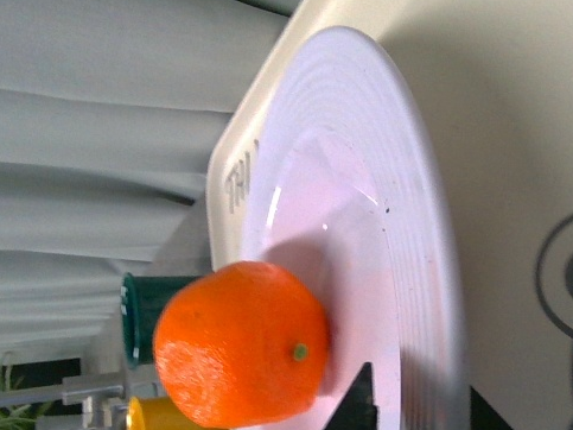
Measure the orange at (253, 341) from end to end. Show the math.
True size ≈ 6.8 cm
Opposite edges: (156, 358), (328, 329)
Apparent size = √((328 - 156)² + (358 - 329)²) = 174 px
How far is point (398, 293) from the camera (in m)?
0.09
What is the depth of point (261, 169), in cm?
22.8
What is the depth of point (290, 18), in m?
0.26
